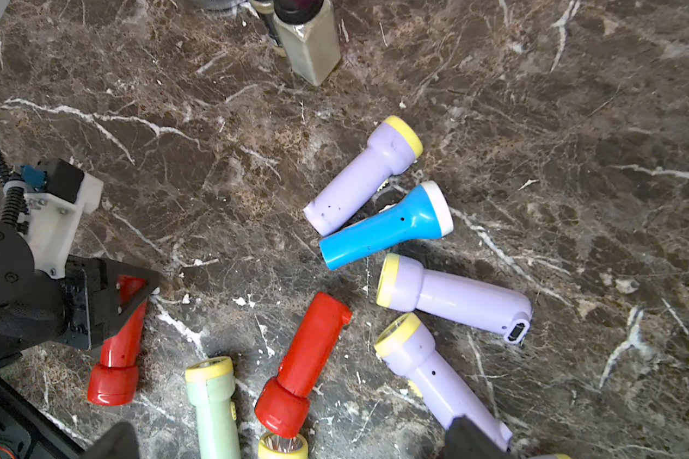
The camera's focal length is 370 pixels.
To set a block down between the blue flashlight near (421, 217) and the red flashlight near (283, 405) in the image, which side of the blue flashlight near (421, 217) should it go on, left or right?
Left.
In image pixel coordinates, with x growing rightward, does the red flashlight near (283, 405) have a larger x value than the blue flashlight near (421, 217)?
No.
